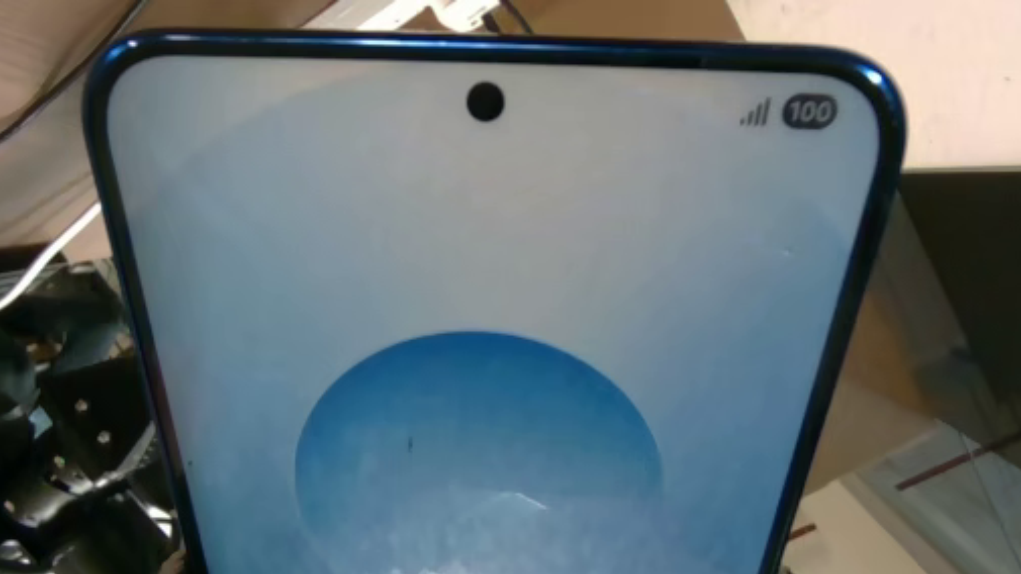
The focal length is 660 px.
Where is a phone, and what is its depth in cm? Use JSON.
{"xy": [496, 251], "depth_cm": 6.5}
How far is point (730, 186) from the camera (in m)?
0.062
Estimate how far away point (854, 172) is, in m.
0.061
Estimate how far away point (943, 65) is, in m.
0.514
